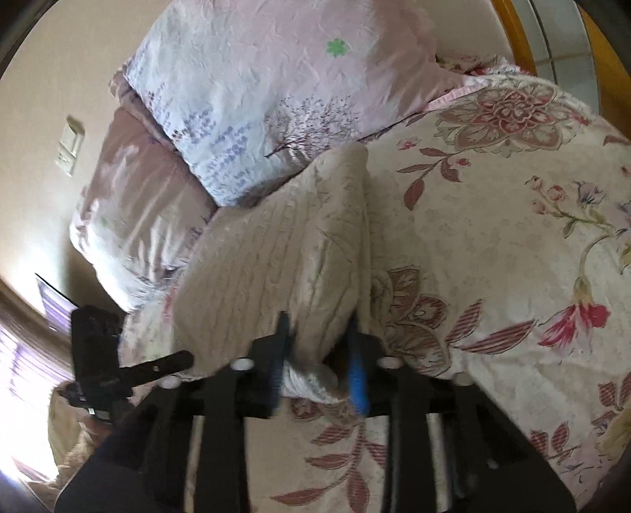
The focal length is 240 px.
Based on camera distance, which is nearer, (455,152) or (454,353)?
(454,353)

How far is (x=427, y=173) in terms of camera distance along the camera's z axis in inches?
7.87

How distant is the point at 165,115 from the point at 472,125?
0.421m

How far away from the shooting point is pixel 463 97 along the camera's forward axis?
0.728 feet

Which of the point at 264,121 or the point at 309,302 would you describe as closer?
the point at 309,302

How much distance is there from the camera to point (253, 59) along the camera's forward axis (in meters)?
0.211

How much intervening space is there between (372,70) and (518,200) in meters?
0.210

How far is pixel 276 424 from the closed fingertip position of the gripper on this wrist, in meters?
0.090

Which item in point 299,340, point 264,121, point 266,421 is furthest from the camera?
point 264,121

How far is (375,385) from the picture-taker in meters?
0.071

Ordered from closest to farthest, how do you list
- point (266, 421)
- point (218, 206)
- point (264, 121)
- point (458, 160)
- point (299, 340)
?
point (299, 340) → point (266, 421) → point (458, 160) → point (264, 121) → point (218, 206)

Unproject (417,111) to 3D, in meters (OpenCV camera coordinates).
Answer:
(0.133, -0.190, 0.254)

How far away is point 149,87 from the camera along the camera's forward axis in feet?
0.820

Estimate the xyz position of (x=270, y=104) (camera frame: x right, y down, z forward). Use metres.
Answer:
(-0.056, -0.188, 0.254)

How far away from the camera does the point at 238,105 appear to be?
256mm

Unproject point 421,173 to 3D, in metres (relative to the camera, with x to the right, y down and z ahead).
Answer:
(0.100, -0.080, 0.205)

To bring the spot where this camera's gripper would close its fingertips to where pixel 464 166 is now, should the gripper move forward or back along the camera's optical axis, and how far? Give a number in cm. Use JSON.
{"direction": "forward", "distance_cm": 4.8}

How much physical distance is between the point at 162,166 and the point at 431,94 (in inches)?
17.27

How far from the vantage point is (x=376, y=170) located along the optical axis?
24.8 centimetres

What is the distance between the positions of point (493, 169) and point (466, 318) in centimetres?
13.3

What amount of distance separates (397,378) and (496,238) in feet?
0.405

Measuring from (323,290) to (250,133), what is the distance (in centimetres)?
26.6

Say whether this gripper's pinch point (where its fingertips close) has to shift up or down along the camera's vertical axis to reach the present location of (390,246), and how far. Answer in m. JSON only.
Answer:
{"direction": "up", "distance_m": 0.045}

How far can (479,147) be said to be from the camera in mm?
176

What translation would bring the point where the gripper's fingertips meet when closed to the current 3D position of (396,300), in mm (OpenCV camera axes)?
(54, -7, 26)

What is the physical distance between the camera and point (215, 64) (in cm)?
21.7

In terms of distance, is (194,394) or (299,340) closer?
(194,394)
